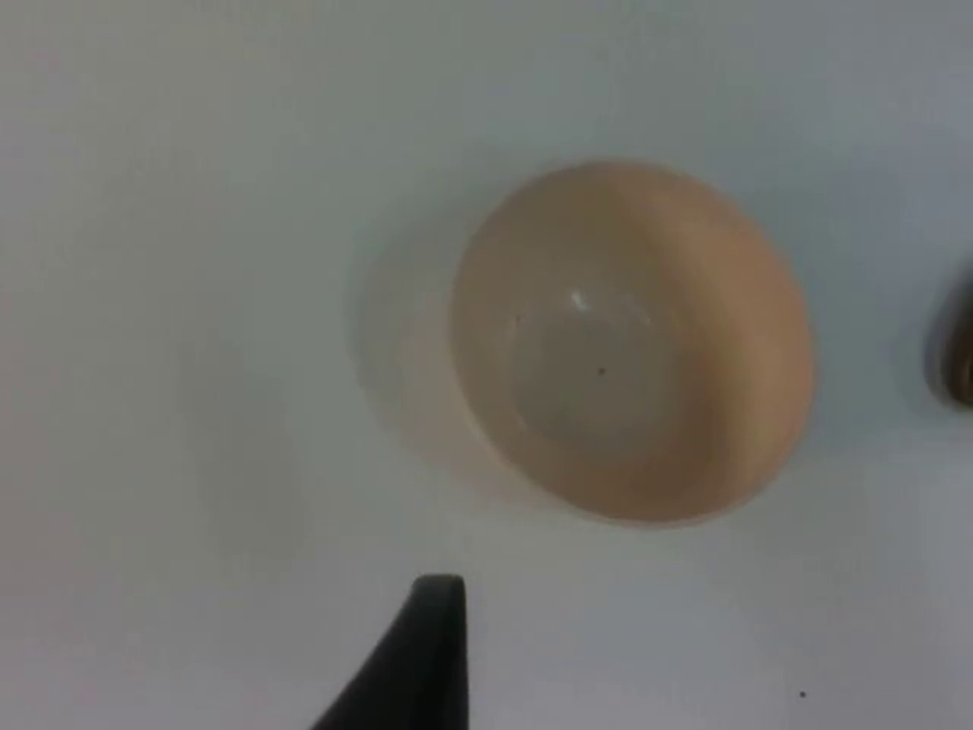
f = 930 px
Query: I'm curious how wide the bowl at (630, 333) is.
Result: 152 mm.
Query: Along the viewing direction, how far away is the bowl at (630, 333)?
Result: 429 mm.
